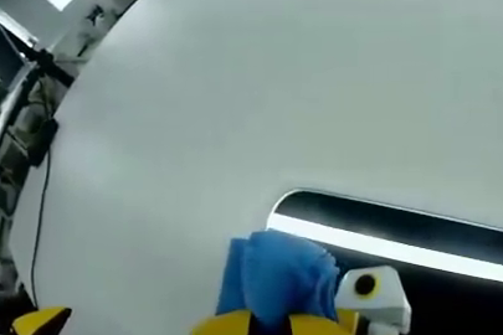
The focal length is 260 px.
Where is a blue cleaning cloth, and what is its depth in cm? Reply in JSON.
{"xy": [280, 276], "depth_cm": 10.7}
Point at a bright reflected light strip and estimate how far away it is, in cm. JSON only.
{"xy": [323, 233], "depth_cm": 13.8}
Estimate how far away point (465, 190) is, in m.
0.117
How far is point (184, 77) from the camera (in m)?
0.247
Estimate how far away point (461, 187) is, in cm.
11.8
